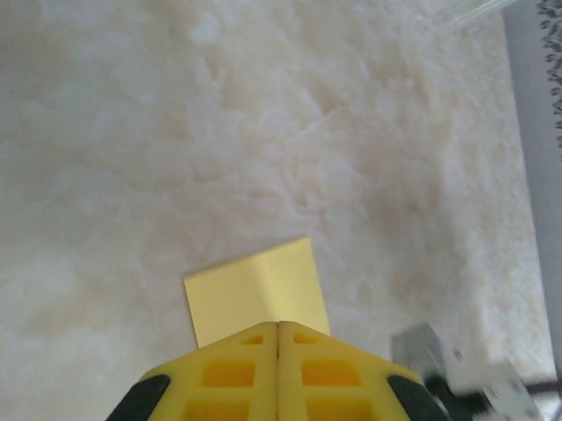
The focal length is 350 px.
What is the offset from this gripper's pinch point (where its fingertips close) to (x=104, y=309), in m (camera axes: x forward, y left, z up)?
(0.062, 0.079, -0.009)

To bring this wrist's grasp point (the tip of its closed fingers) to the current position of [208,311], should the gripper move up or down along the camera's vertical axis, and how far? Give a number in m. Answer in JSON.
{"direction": "down", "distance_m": 0.019}

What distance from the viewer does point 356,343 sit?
26.2cm

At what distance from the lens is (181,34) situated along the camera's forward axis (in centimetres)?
19.5

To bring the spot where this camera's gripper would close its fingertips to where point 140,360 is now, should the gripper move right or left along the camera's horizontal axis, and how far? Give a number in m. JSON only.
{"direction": "left", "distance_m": 0.065}

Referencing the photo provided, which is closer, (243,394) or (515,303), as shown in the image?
(243,394)

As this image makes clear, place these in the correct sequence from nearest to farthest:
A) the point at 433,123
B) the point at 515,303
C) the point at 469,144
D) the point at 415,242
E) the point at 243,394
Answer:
1. the point at 243,394
2. the point at 415,242
3. the point at 433,123
4. the point at 469,144
5. the point at 515,303

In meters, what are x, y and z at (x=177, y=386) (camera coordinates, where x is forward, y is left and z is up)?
(0.061, 0.017, -0.031)

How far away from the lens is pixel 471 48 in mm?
481

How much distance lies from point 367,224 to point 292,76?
13.1cm

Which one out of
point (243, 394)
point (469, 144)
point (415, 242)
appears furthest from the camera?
point (469, 144)

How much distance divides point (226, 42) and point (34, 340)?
0.618ft

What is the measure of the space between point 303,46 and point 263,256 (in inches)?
6.33

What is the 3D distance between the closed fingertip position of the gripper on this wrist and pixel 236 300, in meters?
0.11

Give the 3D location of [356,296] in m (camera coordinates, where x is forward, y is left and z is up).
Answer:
(0.268, -0.063, -0.064)

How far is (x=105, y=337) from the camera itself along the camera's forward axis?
0.509 ft

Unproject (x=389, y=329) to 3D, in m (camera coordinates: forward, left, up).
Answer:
(0.291, -0.097, -0.098)

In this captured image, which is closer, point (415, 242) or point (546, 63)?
point (415, 242)

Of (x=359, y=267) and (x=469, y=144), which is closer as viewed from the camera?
(x=359, y=267)

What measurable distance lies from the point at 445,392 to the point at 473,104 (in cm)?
42.8

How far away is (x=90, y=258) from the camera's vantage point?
0.507 feet

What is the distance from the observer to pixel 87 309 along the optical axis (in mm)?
152

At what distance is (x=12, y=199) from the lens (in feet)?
0.46

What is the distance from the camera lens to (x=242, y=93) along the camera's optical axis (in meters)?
0.22

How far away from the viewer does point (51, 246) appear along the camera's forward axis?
14.6 centimetres

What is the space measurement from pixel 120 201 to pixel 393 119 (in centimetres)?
26.4

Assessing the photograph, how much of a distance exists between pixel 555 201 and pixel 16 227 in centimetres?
76.6
